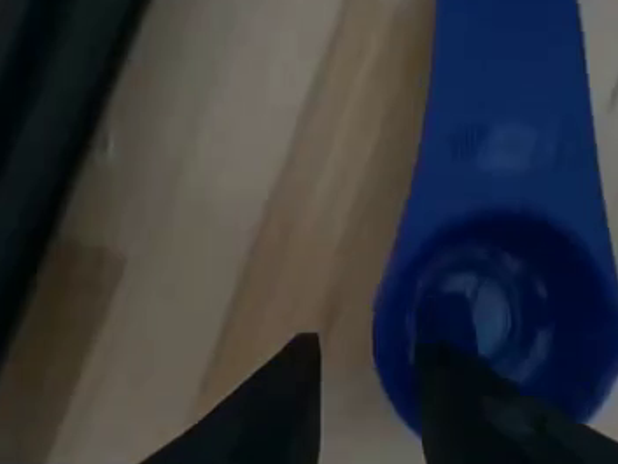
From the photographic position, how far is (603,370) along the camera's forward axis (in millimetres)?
114

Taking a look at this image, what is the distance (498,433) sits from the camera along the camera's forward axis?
0.067 m

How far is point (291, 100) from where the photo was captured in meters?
0.126

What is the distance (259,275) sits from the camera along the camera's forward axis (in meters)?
0.125

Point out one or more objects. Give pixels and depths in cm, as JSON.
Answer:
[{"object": "black frame rail", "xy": [27, 210], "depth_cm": 11.5}, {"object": "bright blue measuring cup", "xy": [506, 305], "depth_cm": 12.2}]

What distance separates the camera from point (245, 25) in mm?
125

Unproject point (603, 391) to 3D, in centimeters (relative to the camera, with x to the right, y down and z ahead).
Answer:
(6.1, 3.3, 11.4)

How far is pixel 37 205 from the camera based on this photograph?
115 millimetres

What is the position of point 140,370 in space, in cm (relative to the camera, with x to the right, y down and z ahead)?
(-3.6, 3.0, 12.1)

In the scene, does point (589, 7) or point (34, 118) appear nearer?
point (34, 118)

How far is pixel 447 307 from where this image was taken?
121 mm

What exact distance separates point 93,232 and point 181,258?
0.74 inches

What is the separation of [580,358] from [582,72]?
0.060 meters

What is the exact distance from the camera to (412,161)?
12.9cm

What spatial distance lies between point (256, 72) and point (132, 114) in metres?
0.028

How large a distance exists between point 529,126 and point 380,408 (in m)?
0.069
